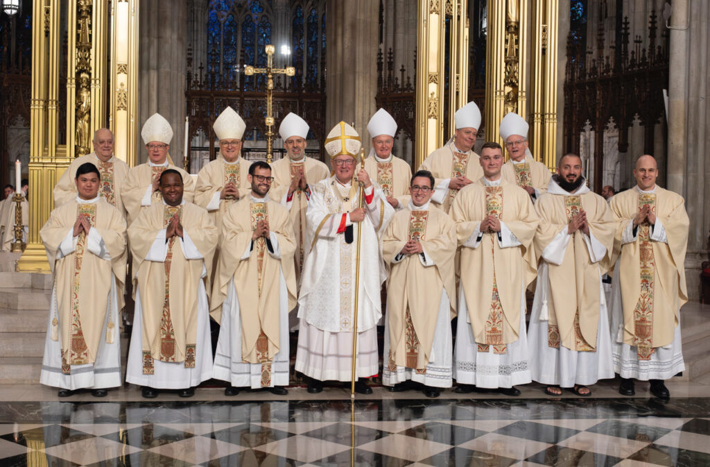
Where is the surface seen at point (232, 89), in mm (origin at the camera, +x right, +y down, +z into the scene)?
(-2897, -3415, 19312)

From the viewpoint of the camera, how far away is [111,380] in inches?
254

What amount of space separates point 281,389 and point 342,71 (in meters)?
10.5

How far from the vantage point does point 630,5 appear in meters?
17.2

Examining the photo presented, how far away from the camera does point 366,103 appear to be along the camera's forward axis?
15898 millimetres

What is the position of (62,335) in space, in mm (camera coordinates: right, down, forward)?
(-2271, 790, 6324)

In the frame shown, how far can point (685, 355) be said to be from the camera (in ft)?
25.8

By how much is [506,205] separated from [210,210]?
2.71 m

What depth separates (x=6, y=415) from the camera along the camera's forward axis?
18.8 feet

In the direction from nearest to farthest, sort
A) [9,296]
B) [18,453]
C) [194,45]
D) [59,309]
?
[18,453]
[59,309]
[9,296]
[194,45]

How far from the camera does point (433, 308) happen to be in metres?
6.59

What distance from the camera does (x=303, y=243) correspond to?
24.8 ft

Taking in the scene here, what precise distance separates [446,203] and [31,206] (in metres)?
4.51

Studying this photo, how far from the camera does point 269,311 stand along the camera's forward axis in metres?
6.56

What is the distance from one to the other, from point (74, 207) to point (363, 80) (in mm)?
10030

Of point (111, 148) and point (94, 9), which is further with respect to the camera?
point (94, 9)

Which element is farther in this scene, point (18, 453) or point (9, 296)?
point (9, 296)

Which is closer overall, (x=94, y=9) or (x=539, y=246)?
(x=539, y=246)

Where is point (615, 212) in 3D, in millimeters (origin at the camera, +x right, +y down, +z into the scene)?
(2257, -180, 7070)

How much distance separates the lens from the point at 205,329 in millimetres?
6648

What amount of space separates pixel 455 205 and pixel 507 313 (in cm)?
100

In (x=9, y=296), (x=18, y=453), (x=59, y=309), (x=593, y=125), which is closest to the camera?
(x=18, y=453)

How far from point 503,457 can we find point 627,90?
33.4ft
